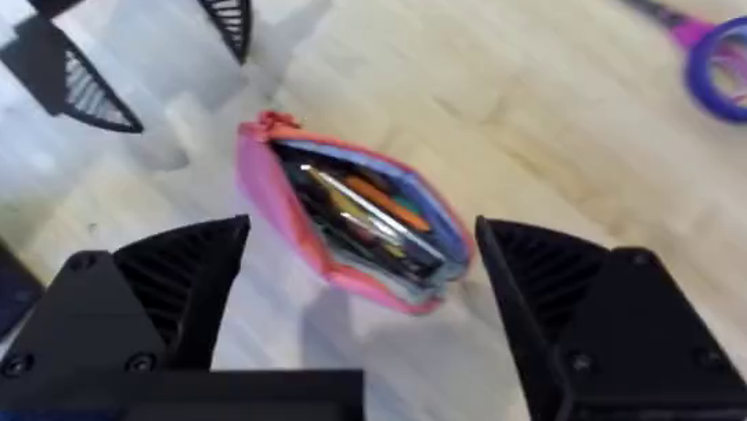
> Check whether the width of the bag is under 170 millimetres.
Yes.
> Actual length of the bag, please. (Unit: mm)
211 millimetres.
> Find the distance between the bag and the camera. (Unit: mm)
429 millimetres.
